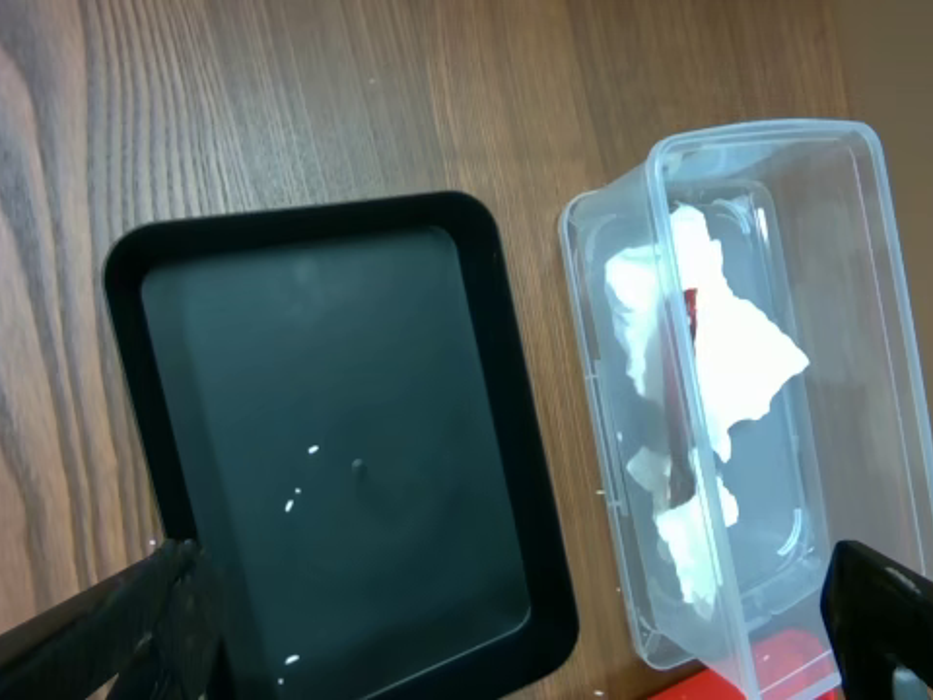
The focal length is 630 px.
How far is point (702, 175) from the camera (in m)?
0.403
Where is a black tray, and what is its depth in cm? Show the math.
Location: (313, 321)
Edge pixels: (156, 495), (533, 417)
Apparent size = sqrt((533 - 156)**2 + (495 - 417)**2) = 385 px
Physical size ~ 19.8 cm
Distance = focal length * physical size / apparent size = 630 * 19.8 / 385 = 32.4 cm
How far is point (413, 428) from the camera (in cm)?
36.0
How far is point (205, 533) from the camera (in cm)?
31.2
